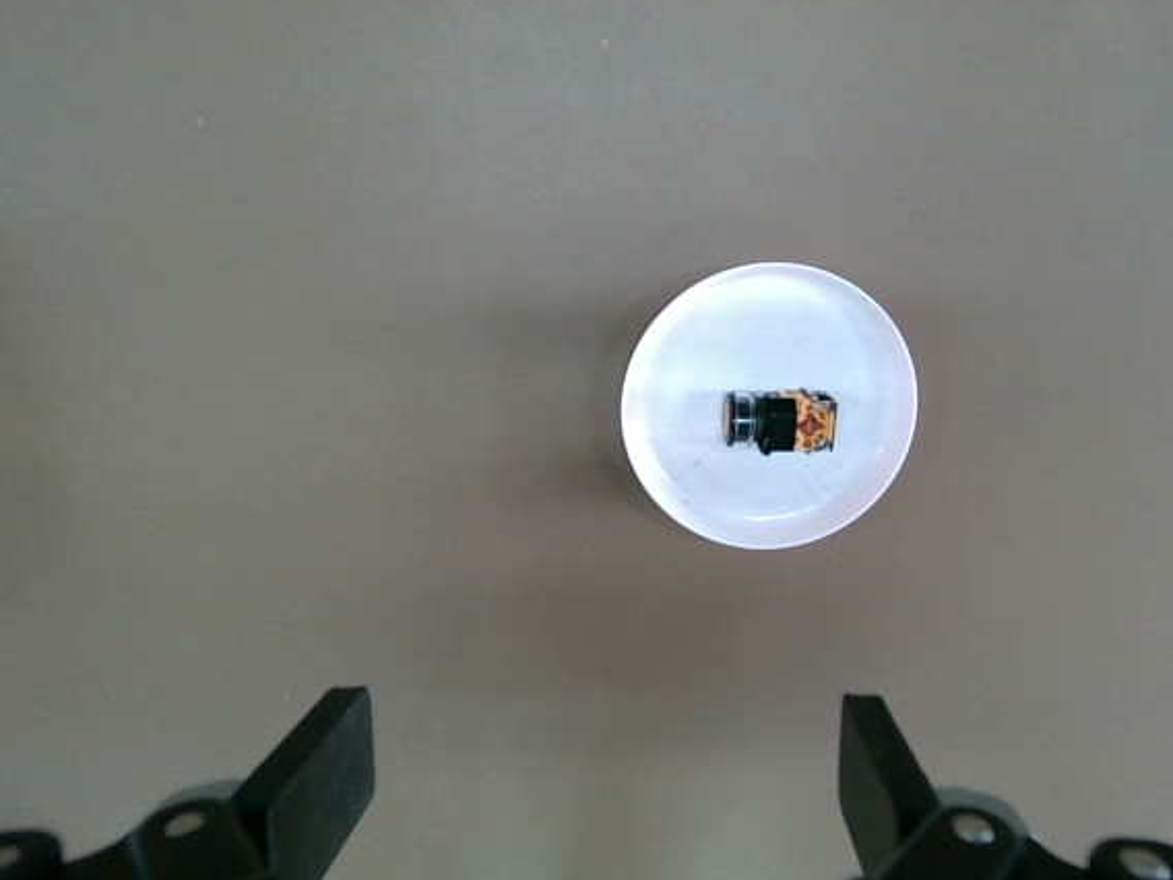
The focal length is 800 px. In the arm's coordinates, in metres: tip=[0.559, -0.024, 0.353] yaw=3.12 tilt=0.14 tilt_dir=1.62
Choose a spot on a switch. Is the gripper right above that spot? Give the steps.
Switch: pixel (783, 424)
Where the gripper would land: (636, 380)
Gap right in the image ≈ 0.090 m
Gap up in the image ≈ -0.024 m
Image right, in the arm's axes = (cos(yaw), sin(yaw)) = (cos(3.12), sin(3.12)) = (-1.000, 0.022)
Image up, in the arm's axes = (-sin(yaw), cos(yaw)) = (-0.022, -1.000)
Move = gap right * image right + gap up * image up = 0.090 * (-1.000, 0.022) + (-0.024) * (-0.022, -1.000) = (-0.089, 0.026) m
New position = tip + move = (0.559, -0.024) + (-0.089, 0.026) = (0.470, 0.002) m
Distance to move = sqrt((-0.089)^2 + 0.026^2) = 0.093 m
Lined up (within 0.02 m)? 0.093 >= 0.02, so no
